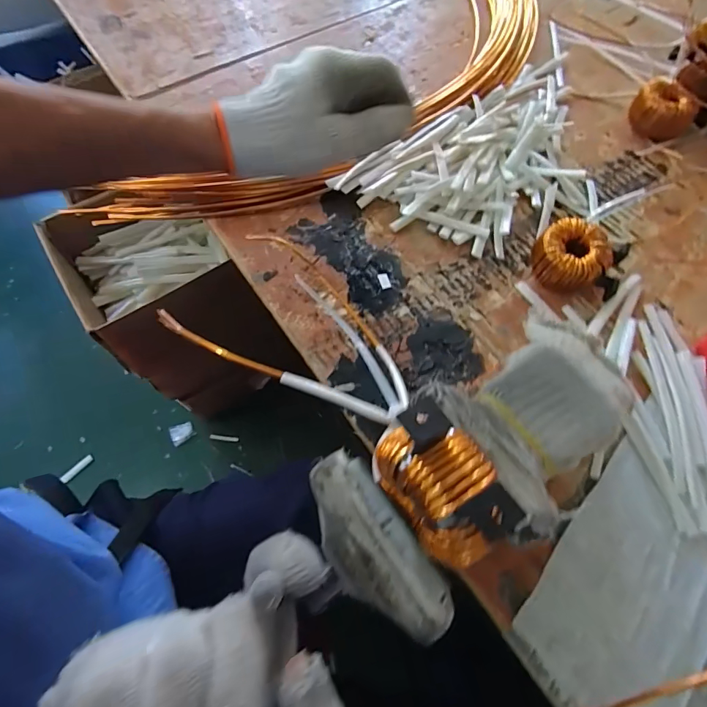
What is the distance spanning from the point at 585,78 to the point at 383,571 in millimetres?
734

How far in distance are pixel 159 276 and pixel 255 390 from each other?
458 mm

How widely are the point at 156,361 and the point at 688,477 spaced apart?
31.05 inches

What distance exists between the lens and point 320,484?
242mm

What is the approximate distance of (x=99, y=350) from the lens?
1263mm

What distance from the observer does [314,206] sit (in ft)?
1.617

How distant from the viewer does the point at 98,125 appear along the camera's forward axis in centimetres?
28.1

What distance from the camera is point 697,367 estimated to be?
39.2cm

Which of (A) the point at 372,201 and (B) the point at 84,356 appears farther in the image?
(B) the point at 84,356

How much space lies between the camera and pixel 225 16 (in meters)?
0.664

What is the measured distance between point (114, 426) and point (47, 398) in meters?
0.244

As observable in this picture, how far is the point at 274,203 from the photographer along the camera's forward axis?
0.487 metres

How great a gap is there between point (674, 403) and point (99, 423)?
1338 millimetres

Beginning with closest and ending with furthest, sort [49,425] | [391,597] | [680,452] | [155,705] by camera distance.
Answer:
[155,705] → [391,597] → [680,452] → [49,425]

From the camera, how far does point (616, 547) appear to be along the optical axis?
1.107 feet

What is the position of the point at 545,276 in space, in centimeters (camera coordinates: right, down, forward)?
(20.0, -8.0, 43.1)

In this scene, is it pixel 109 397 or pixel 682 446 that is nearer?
pixel 682 446

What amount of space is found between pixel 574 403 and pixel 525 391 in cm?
3.2

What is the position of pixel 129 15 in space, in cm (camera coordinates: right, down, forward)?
(-36.1, -54.6, 66.9)

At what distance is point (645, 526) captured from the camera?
0.342 m

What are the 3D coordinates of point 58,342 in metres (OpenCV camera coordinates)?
(-0.922, -0.033, 1.297)

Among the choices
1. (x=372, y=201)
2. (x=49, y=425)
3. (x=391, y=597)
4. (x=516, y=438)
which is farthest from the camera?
(x=49, y=425)

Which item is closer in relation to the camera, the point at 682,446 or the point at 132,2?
the point at 682,446
